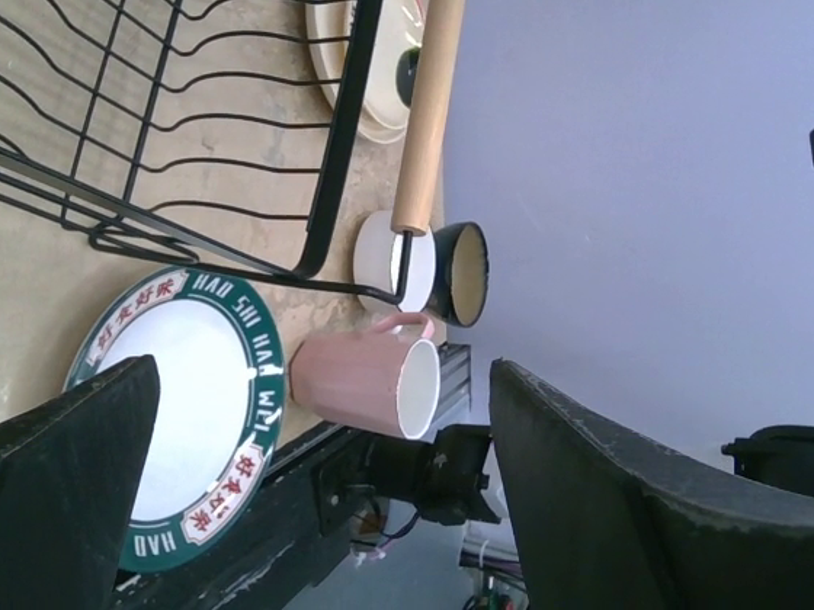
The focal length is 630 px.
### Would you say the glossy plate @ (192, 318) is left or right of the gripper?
left

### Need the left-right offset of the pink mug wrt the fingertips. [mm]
17 mm right

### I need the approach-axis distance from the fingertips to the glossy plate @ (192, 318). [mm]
181 mm

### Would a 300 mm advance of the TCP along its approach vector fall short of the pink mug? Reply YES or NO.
NO

